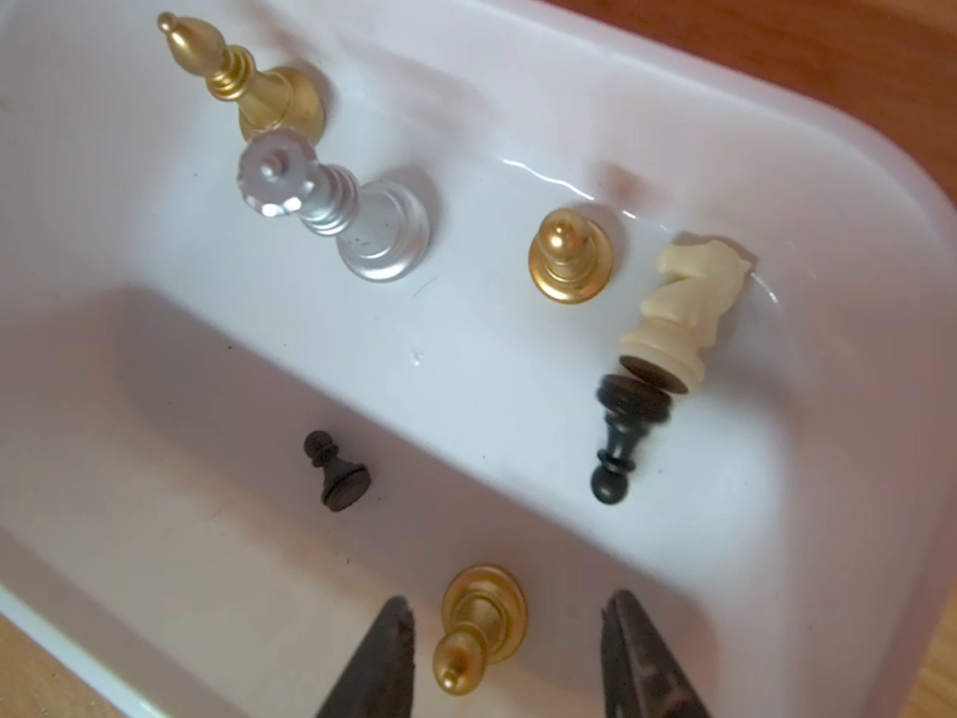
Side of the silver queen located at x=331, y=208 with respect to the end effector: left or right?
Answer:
left
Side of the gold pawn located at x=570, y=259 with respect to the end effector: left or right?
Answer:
right
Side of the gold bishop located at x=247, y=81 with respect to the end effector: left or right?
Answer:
left
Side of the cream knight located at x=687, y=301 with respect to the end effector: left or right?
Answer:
right
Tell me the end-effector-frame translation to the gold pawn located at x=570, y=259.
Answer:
right by 1.4 cm, up by 3.5 cm, forward by 7.2 cm
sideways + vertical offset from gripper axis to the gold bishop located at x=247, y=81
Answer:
left by 8.2 cm, up by 7.2 cm
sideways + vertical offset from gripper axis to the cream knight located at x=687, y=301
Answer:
right by 4.7 cm, up by 2.2 cm
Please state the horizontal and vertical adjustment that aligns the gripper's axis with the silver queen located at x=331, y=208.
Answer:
left by 4.6 cm, up by 4.8 cm
